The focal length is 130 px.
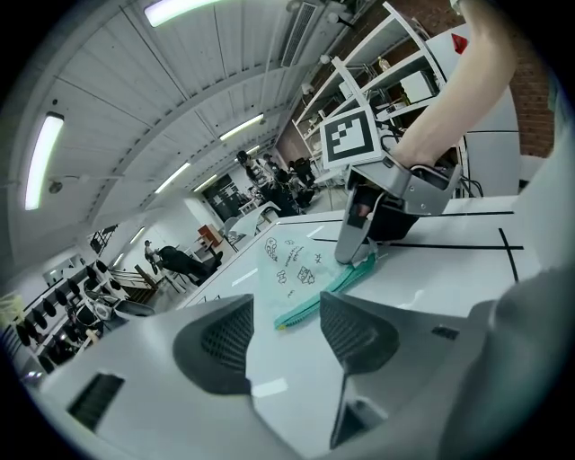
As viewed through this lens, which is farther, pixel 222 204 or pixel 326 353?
pixel 222 204

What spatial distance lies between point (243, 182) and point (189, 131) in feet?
8.74

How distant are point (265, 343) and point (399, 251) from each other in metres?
0.24

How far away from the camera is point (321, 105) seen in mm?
2099

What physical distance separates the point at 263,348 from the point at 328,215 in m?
0.35

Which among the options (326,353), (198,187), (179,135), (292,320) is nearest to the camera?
(326,353)

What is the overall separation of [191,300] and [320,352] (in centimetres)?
45.9

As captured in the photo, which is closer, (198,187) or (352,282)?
(352,282)

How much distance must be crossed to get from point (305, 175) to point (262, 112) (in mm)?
2351

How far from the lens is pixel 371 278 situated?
16.8 cm

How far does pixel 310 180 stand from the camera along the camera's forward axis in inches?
146.23

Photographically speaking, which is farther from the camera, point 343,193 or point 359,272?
point 343,193

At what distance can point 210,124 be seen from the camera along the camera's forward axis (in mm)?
2434

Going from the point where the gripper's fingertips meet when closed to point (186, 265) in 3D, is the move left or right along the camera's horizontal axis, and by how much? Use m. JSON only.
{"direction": "left", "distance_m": 1.354}

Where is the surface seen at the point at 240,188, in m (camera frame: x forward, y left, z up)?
(4.756, 1.794, 1.540)

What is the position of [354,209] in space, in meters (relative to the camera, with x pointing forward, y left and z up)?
(0.169, -0.087, 0.027)

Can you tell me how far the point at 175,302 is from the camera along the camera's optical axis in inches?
100.38

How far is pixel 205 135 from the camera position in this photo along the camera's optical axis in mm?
2687

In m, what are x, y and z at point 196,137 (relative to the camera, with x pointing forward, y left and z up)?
(2.510, 2.219, 2.231)

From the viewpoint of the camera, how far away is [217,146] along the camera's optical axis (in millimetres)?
3485

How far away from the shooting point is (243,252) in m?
0.49

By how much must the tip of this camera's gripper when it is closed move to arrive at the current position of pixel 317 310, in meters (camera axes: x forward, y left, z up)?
(0.057, -0.031, -0.057)

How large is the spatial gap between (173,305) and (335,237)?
13.233 ft

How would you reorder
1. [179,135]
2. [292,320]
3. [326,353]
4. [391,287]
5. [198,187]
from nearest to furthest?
[326,353] → [391,287] → [292,320] → [179,135] → [198,187]

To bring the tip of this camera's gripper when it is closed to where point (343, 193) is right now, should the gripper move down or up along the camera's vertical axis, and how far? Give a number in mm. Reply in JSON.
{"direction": "up", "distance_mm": 821}

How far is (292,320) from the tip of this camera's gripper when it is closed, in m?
0.09

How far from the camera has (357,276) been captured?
18.0cm
